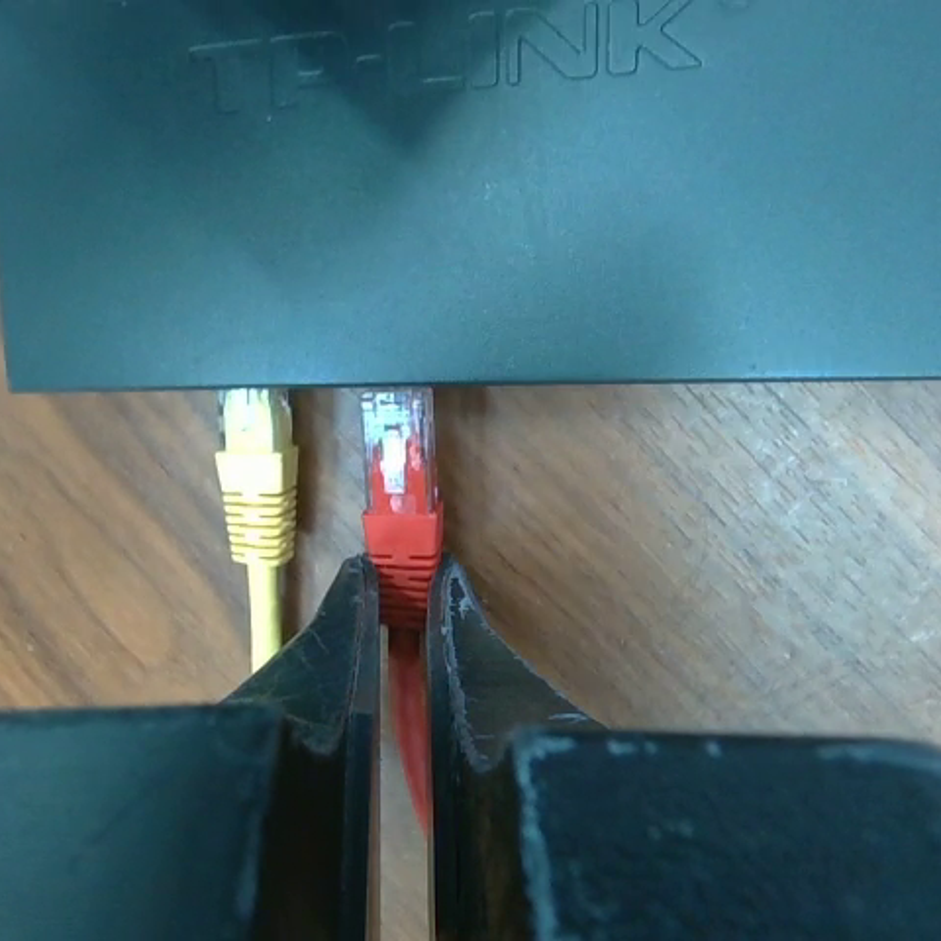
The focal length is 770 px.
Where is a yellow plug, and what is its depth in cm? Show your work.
Position in the image: (259, 451)
Endpoints: (228, 530), (295, 530)
Size in pixels = 295 - 228 = 67 px
Actual size: about 1.3 cm
Depth = focal length * actual size / size in pixels = 770 * 1.3 / 67 = 14.9 cm
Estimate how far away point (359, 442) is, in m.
0.152
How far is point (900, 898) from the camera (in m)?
0.030
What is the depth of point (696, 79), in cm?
10.7
